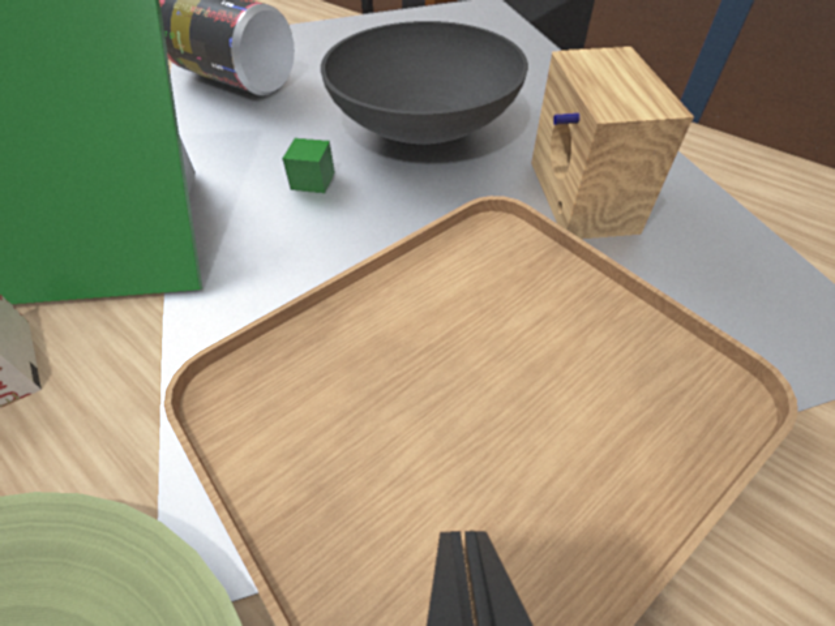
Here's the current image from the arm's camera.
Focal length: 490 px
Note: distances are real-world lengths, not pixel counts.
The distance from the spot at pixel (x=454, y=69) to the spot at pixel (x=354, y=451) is 36 cm.
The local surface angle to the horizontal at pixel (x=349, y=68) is 57 degrees.
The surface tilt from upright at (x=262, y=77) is 0 degrees.
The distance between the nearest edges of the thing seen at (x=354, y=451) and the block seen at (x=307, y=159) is 9 cm.
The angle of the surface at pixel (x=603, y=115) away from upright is 89 degrees.
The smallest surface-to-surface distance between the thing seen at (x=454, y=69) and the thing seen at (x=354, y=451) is 6 cm.
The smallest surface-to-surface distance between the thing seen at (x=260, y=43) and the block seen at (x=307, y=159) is 11 cm.
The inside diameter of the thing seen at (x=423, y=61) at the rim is 16 cm.
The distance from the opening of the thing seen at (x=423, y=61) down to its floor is 5 cm.
